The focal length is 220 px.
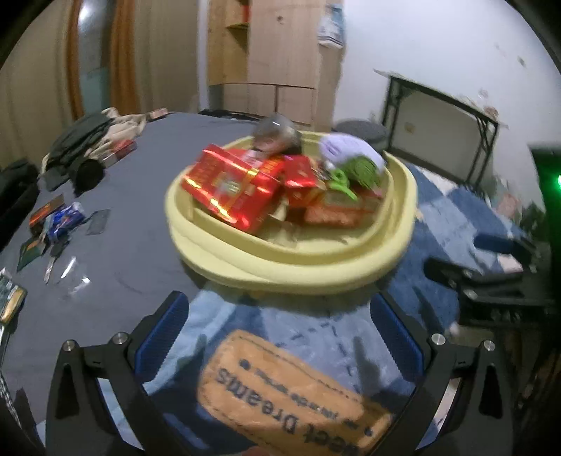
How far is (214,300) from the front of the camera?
6.23 inches

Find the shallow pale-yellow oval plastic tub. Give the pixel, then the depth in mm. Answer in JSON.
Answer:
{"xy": [291, 270], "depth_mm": 137}

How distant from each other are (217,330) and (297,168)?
147 mm

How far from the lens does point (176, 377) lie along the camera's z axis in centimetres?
11.3

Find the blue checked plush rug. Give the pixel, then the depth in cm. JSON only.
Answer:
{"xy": [452, 225], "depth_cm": 23.3}

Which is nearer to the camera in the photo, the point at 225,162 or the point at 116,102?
the point at 225,162

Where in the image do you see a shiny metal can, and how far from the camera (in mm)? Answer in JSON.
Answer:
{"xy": [277, 132], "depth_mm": 215}

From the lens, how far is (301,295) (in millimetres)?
163

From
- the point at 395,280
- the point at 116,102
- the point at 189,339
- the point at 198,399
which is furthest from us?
the point at 116,102

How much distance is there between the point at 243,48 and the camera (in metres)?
1.684

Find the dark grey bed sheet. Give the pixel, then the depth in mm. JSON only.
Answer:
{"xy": [116, 253], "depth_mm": 189}

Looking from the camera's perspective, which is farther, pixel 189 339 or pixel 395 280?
pixel 395 280

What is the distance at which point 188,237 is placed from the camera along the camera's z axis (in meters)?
0.167

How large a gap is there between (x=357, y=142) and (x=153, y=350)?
0.693 ft

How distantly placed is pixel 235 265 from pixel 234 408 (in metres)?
0.097

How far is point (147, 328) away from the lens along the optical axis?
72 millimetres

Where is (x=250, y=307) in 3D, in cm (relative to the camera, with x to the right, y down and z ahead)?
(-2.0, 5.5, 15.6)

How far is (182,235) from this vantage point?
17.0 cm

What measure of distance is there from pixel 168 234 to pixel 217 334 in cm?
12.4

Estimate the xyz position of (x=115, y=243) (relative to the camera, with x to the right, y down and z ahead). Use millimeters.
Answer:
(-183, 12, 198)

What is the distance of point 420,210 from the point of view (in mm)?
253
